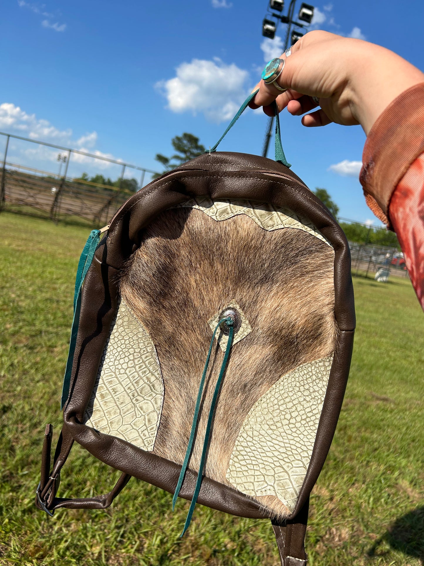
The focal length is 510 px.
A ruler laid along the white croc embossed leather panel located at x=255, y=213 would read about 5.3 inches.
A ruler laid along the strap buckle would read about 1.2 inches.
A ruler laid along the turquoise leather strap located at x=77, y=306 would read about 6.6 inches.
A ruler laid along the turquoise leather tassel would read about 7.9 inches.
